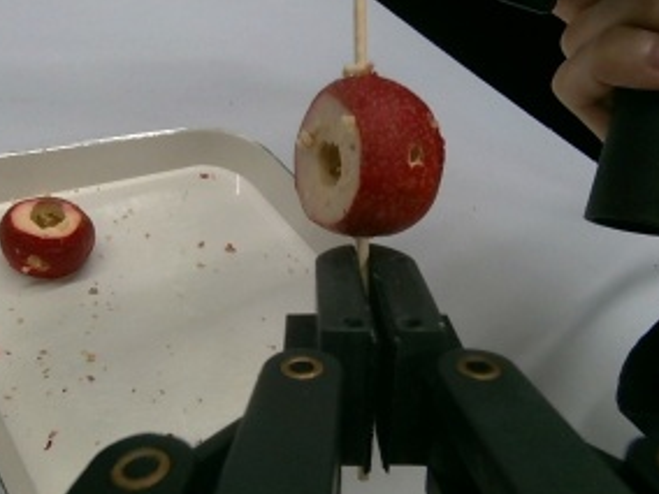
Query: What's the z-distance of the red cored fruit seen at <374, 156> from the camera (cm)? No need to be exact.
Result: About 8 centimeters.
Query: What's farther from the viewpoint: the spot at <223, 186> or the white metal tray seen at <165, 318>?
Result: The spot at <223, 186>.
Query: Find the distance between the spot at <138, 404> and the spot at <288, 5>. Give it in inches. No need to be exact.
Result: About 16 inches.
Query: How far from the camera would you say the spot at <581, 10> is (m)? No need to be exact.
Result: About 0.15 meters.
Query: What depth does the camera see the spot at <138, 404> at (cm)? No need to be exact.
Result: About 15 centimeters.
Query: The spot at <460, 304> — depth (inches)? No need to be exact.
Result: About 10 inches.
